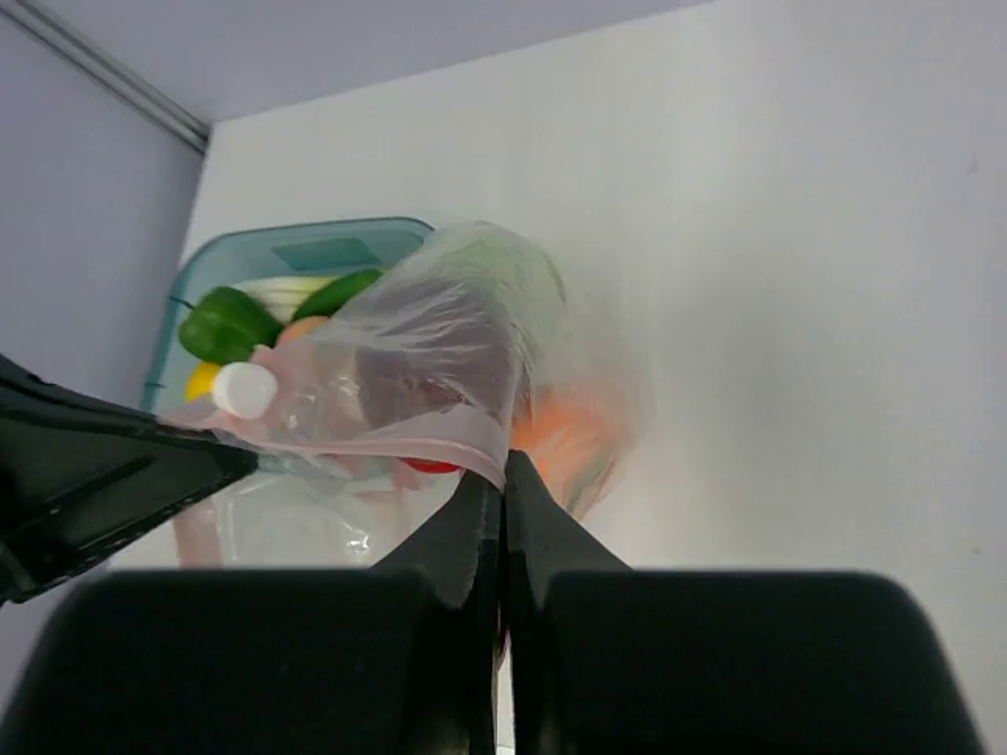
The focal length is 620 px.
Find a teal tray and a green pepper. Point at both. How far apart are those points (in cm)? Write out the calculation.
Teal tray: at (340, 247), depth ≈ 62.8 cm
Green pepper: at (228, 323), depth ≈ 62.2 cm
Gap across the image ≈ 13.6 cm
Depth gap = 62.8 - 62.2 = 0.6 cm
Total distance = sqrt(gap across the image^2 + depth gap^2) = sqrt(13.6^2 + 0.6^2) = 13.6 cm
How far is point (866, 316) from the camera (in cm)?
47.5
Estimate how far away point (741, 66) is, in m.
0.569
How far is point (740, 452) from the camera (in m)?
0.485
